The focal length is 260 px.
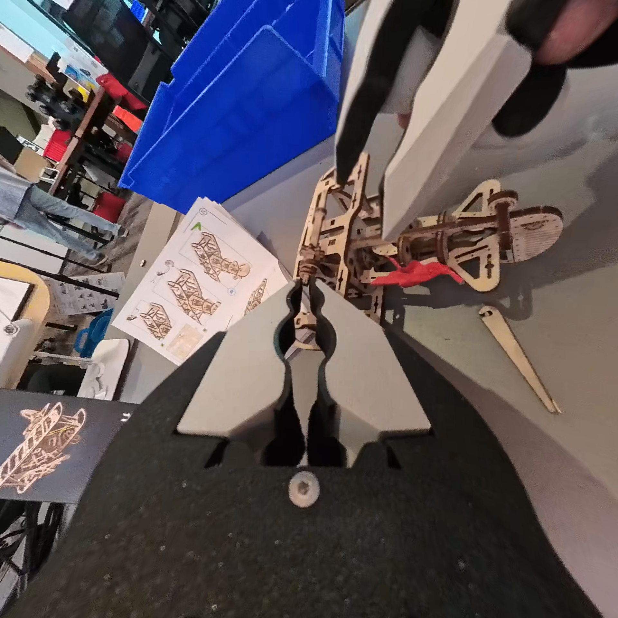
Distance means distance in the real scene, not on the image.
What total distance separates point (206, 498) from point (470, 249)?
0.136 metres

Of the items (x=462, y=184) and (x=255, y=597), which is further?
(x=462, y=184)

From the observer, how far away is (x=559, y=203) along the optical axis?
0.437 ft

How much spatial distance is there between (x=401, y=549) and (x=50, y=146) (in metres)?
3.187

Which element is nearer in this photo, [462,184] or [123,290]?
[462,184]

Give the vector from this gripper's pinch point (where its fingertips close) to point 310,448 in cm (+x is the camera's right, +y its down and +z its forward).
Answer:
(0.1, 10.7, 1.9)

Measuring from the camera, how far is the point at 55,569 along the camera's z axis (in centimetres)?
4.2

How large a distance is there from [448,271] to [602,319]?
0.210 ft

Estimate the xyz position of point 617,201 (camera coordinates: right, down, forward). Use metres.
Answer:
(0.143, -0.049, 0.120)

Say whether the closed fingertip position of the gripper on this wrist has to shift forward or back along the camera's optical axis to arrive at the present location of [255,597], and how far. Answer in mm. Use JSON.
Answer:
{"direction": "back", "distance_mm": 115}

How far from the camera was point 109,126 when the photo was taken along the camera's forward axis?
14.431 ft

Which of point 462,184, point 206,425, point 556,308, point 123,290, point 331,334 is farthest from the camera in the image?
point 123,290

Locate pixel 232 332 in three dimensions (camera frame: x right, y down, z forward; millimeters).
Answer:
(-28, 9, 95)

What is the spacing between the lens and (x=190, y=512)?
4.7 centimetres

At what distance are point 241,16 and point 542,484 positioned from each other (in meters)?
0.532

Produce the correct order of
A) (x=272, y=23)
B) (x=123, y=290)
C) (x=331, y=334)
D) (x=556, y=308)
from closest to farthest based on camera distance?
(x=331, y=334), (x=556, y=308), (x=272, y=23), (x=123, y=290)

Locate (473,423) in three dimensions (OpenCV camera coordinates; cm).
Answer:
(4.2, 2.9, 6.6)

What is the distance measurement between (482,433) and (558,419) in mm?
79

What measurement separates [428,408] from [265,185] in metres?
0.317

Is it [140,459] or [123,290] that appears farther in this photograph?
[123,290]

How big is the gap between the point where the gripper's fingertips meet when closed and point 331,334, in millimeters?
61

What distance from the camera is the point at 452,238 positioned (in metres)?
0.131

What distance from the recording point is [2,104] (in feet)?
15.735

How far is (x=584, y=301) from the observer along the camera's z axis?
11.6 centimetres

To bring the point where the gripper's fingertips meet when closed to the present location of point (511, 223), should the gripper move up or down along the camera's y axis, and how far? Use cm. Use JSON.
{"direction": "up", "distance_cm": 2.2}

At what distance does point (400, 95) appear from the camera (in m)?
0.130

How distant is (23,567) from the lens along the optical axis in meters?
0.314
